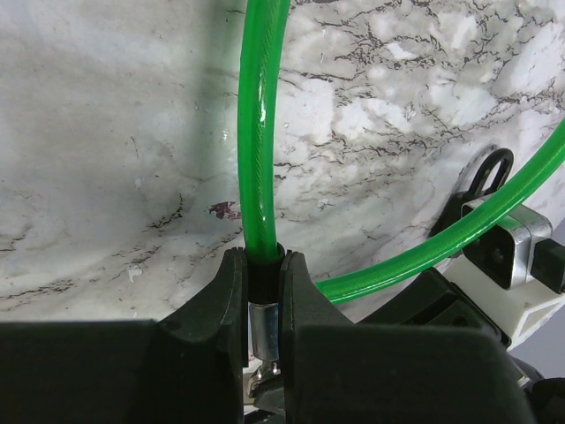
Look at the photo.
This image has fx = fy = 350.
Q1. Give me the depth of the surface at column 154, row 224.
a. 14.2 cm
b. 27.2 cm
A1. a. 14.2 cm

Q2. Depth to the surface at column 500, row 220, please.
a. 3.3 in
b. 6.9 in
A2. b. 6.9 in

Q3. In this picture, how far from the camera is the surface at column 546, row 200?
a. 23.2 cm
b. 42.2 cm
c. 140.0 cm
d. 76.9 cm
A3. b. 42.2 cm

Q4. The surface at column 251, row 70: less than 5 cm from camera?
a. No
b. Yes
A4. a. No

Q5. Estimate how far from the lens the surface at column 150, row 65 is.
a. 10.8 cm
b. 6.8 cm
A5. a. 10.8 cm

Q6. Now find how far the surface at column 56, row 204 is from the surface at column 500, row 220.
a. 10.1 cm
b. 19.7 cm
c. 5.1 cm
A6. b. 19.7 cm

